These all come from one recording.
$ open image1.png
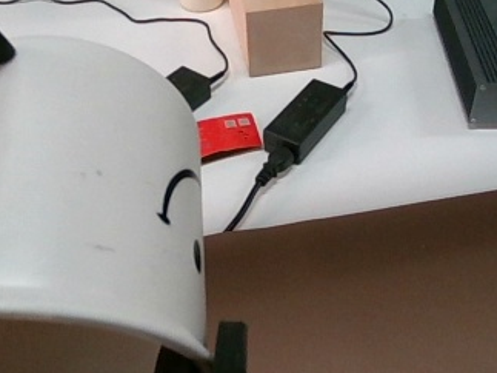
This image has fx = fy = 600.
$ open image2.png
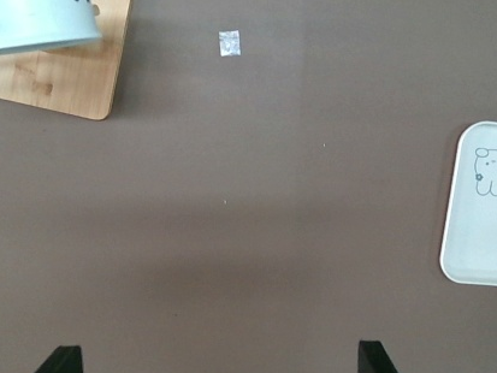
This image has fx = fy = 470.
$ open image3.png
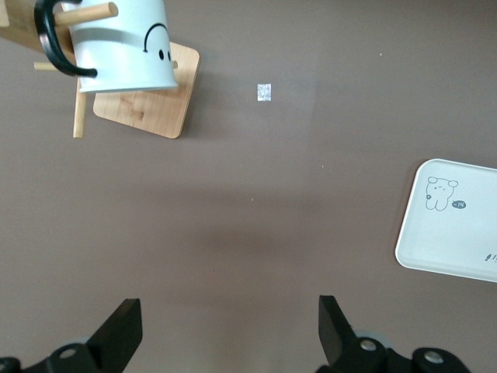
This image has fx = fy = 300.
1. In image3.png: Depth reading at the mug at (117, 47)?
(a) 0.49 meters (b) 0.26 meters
b
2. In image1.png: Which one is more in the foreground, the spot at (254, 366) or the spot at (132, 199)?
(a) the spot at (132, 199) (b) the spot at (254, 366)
a
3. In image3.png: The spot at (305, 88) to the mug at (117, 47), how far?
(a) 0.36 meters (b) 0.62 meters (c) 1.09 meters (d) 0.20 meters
a
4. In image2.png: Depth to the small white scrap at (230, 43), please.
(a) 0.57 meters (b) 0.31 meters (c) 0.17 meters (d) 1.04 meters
a
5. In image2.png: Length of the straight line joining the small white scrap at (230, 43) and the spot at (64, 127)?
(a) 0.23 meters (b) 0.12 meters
a
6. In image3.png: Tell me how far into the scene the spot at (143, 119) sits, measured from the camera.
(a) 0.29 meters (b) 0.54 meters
b
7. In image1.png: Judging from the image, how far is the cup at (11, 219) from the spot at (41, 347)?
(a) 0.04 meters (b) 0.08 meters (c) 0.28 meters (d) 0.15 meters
b
